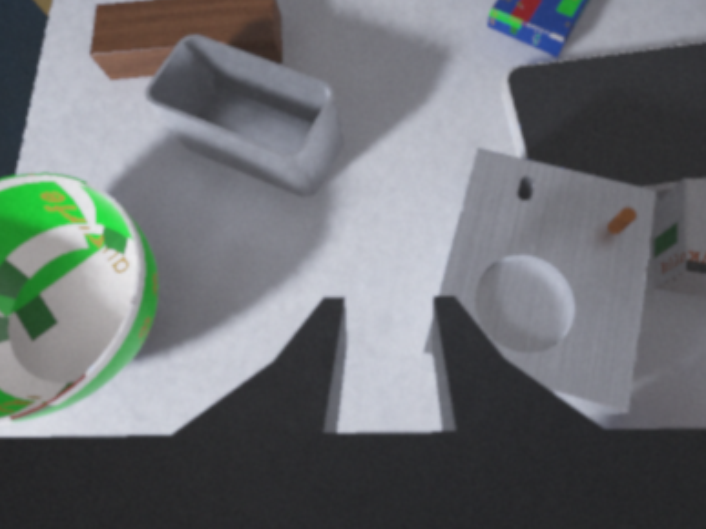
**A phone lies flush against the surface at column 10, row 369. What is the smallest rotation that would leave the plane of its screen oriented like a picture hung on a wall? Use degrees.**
40

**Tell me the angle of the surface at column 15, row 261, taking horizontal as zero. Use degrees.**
55

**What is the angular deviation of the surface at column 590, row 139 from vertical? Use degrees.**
90

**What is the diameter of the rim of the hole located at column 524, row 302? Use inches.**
1

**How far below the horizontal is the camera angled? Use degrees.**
72

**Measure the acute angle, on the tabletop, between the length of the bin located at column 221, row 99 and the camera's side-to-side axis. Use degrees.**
26

